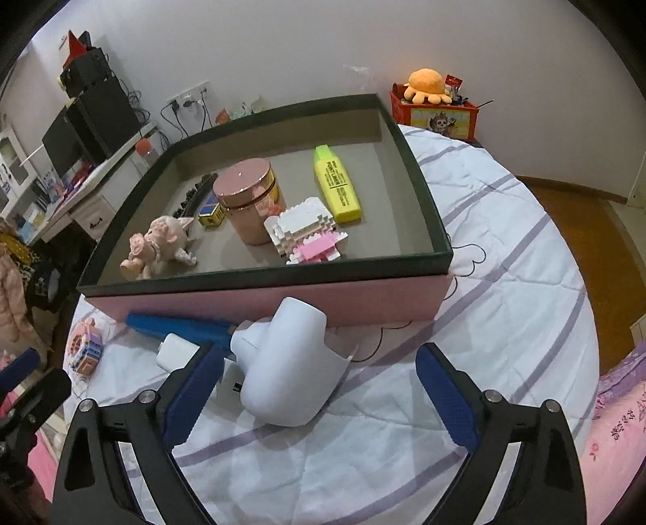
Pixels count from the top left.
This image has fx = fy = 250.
The distance from the camera to the spot at <368, 371> is thirteen centimetres.
From the look of it, the pink box @ <385, 300> is twelve centimetres from the camera.
Relative to the camera, the spot at <411, 206> sits at a depth of fifteen centimetres.
The direct distance between the pink box @ <385, 300> and the spot at <478, 376> works out to seven centimetres.
The spot at <398, 437> appears at a camera distance of ten centimetres.
The distance between the lens and the spot at <403, 250> is sixteen centimetres.
